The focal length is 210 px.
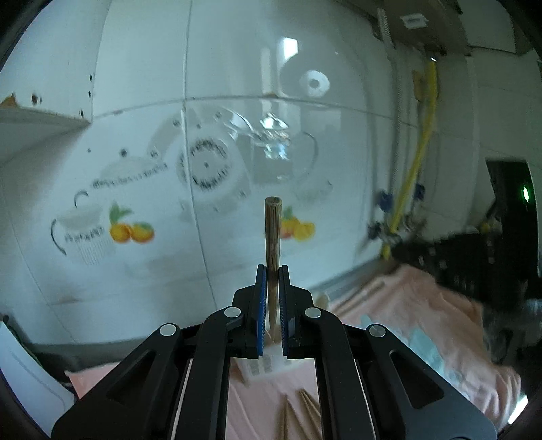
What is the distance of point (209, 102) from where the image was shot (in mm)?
222

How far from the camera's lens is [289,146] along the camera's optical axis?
293 mm

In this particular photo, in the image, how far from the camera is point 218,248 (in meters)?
0.297

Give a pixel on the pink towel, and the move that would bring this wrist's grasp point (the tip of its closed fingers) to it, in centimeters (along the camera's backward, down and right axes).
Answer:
(418,322), offset (-26.6, 23.5, 38.0)

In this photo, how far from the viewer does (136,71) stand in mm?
162

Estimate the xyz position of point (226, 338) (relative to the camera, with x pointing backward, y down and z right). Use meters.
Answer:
(-0.065, 0.043, -0.017)

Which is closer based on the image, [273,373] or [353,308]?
[273,373]

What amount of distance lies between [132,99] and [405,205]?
1.959ft

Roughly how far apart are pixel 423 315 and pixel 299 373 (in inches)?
14.32

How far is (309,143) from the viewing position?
306mm

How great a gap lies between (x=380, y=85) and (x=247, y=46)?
0.959 feet

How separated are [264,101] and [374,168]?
0.271 metres

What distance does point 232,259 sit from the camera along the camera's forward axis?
0.314 metres

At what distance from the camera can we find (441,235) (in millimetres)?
508

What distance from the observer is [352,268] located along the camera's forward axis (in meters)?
0.475

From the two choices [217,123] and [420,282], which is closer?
[217,123]

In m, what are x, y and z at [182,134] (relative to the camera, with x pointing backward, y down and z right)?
(-0.222, -0.103, -0.109)

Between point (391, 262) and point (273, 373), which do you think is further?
point (391, 262)
